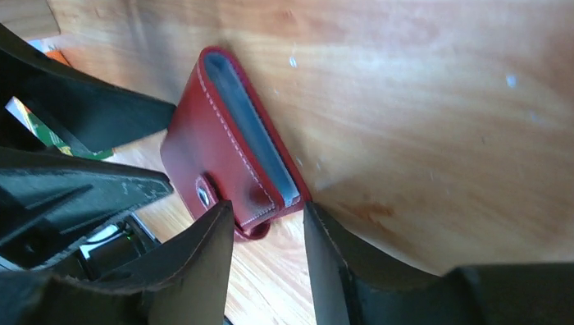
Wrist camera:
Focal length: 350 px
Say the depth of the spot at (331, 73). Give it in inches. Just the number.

4.5

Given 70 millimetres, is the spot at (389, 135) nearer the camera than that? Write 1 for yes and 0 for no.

0

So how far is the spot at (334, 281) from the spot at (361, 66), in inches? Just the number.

2.4

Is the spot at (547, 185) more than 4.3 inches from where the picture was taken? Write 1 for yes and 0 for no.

0

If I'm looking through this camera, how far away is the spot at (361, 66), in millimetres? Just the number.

104

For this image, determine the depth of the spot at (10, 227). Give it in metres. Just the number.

0.152

